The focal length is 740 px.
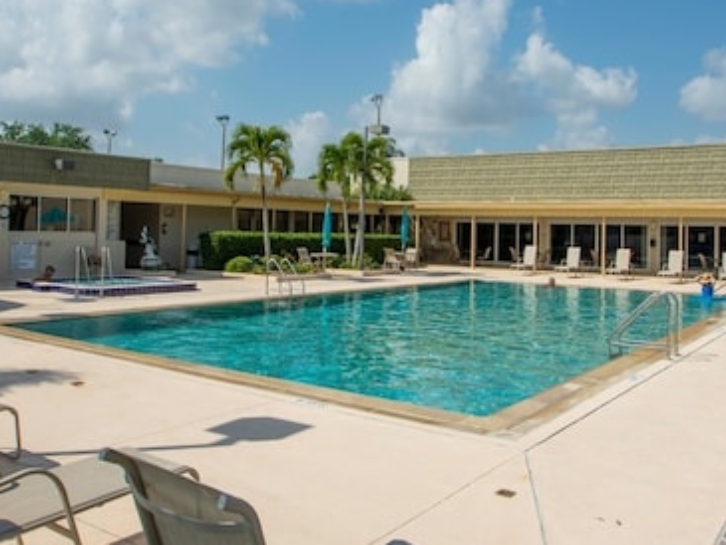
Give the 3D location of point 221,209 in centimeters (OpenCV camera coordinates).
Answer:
(-550, -248, 2855)

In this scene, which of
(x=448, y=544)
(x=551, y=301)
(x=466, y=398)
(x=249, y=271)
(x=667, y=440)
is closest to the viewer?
(x=448, y=544)

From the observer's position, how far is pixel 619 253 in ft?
89.8

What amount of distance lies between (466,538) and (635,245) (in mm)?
28298

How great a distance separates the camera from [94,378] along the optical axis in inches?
326

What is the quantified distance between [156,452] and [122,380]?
2760 millimetres

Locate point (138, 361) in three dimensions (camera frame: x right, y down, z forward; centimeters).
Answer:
(-282, 109, 940)

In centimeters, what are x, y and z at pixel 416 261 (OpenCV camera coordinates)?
(226, -51, 3100)

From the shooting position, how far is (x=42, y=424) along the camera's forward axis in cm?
640

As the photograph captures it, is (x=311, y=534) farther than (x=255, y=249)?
No

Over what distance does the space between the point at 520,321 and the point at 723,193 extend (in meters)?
15.6

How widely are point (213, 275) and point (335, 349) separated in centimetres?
1250

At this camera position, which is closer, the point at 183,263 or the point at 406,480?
the point at 406,480

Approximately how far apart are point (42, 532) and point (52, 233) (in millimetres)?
18957

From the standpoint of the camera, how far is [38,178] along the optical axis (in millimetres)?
20363

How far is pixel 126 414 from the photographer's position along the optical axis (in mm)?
6805

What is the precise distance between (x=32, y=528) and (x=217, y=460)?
224cm

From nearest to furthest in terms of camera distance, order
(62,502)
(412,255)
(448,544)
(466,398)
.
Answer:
(62,502) → (448,544) → (466,398) → (412,255)

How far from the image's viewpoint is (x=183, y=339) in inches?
501

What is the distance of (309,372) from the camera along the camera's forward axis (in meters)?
10.4

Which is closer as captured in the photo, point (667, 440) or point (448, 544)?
point (448, 544)

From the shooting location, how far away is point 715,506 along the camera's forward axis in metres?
4.82

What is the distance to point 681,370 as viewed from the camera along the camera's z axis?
941cm
